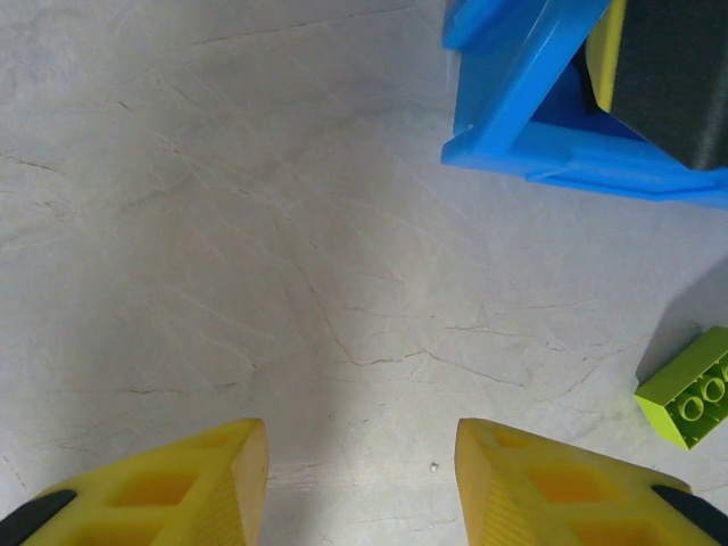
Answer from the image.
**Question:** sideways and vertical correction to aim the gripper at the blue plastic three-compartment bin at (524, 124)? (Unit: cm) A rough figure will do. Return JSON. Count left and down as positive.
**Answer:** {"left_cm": -6, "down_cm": -5}

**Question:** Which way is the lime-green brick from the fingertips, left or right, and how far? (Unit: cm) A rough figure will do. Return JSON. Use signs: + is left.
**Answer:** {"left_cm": -17}

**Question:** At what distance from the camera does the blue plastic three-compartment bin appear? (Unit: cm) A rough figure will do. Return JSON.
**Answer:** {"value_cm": 15}

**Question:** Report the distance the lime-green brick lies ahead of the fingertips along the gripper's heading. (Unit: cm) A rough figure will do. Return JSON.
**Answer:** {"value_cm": 11}

